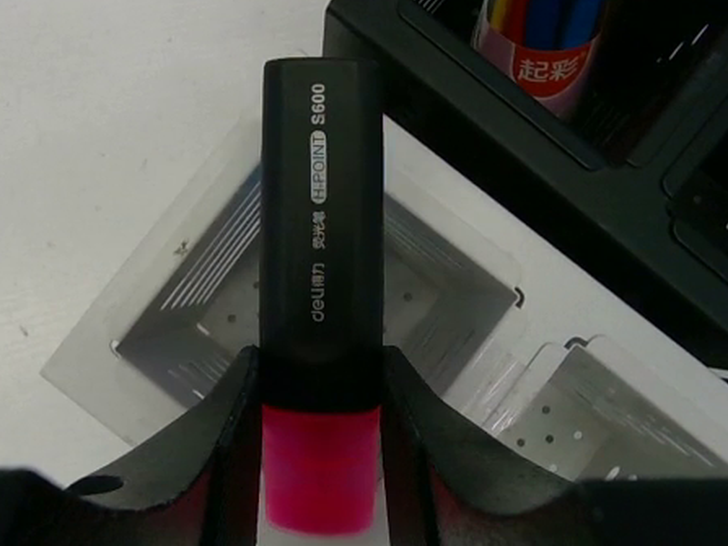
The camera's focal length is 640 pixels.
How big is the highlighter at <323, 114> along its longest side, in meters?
0.106
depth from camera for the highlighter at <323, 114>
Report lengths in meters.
0.139
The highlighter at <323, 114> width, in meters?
0.026
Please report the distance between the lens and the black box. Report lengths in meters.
0.169
